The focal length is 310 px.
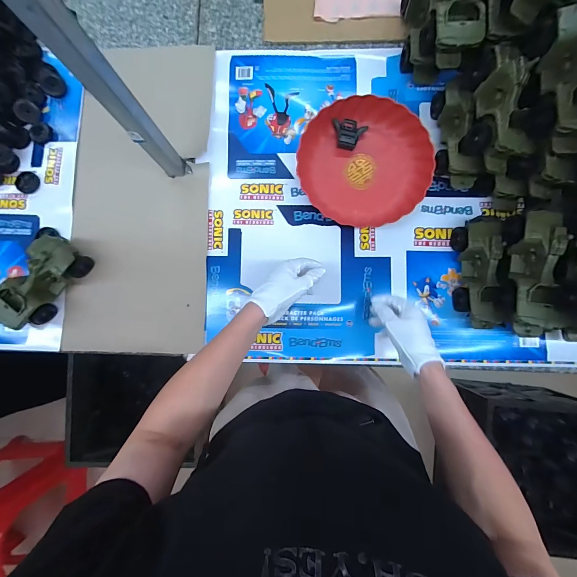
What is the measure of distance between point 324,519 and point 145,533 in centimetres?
23.0

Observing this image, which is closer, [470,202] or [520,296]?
[520,296]

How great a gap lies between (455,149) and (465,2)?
8.26 inches

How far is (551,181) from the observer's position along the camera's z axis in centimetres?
47.3

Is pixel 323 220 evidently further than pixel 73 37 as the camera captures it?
Yes

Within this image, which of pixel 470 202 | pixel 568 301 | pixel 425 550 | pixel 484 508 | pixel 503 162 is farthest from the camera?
pixel 470 202

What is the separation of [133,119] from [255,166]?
9.16 inches

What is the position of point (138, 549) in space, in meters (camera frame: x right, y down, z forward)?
(-0.088, 0.153, 0.179)

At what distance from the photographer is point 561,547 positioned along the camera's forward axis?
0.98 metres

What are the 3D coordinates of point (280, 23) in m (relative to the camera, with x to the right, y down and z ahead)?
(-0.017, -0.539, 0.622)

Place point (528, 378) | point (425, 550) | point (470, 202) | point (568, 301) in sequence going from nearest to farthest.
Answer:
point (425, 550), point (568, 301), point (470, 202), point (528, 378)

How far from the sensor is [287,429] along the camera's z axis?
396mm

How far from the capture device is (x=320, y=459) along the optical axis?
37.6 cm

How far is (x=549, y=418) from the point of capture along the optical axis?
3.348 feet

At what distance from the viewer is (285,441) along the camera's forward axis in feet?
1.27

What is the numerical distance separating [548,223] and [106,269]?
83.6 centimetres

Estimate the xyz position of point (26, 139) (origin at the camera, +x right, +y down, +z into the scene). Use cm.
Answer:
(-52.9, -30.0, 61.7)

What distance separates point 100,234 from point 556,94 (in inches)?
32.54

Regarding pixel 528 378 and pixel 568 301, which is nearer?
pixel 568 301

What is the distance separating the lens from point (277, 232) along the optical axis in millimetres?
603

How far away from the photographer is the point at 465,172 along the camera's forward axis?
536mm

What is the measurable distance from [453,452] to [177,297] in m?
0.68
